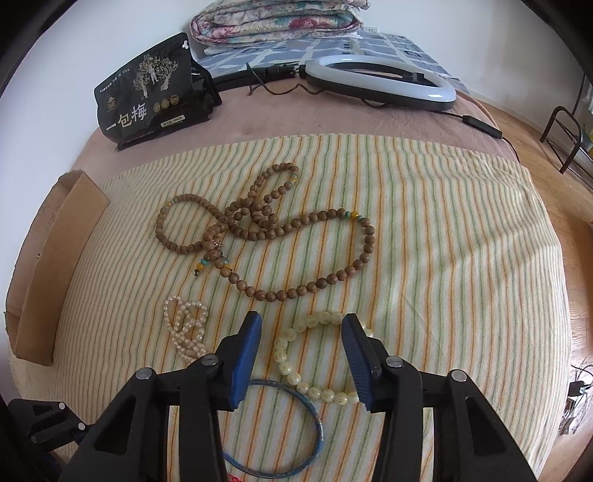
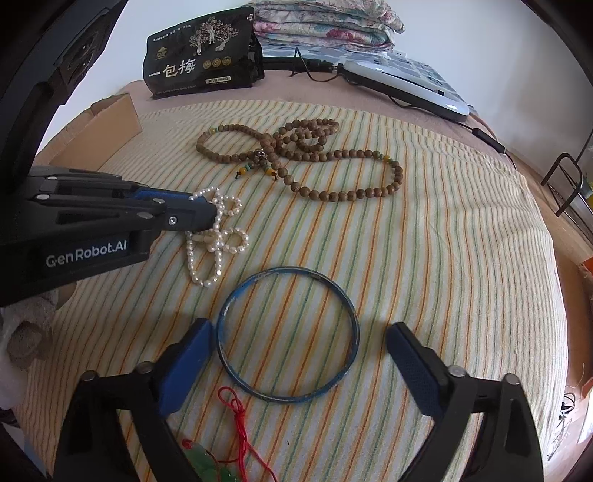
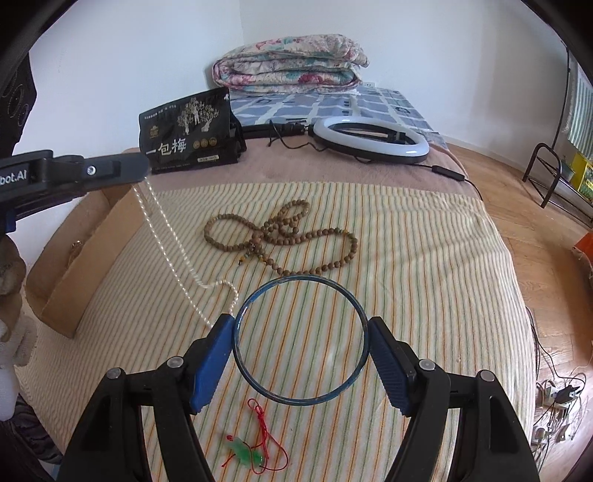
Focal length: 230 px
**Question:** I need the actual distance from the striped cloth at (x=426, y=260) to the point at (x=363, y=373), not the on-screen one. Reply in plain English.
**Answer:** It comes to 5.5 inches.

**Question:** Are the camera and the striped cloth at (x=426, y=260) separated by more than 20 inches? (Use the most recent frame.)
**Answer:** No

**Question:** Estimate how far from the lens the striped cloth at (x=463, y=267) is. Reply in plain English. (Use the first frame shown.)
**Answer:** Looks like 5.1 inches.

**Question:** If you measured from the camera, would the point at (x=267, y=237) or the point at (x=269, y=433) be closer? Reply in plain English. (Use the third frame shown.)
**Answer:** The point at (x=269, y=433).

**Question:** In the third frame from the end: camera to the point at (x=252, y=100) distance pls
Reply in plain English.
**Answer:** Approximately 11.1 inches.

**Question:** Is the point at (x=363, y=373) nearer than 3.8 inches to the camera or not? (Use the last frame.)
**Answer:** No

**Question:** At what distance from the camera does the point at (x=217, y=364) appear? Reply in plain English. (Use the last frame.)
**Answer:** The depth is 3.3 inches.

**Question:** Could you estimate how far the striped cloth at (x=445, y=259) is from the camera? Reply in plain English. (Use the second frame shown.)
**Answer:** It's about 4.9 inches away.

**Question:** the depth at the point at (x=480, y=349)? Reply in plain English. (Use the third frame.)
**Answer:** That's 6.1 inches.

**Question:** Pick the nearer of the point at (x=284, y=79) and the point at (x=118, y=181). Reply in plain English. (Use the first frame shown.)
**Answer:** the point at (x=118, y=181)

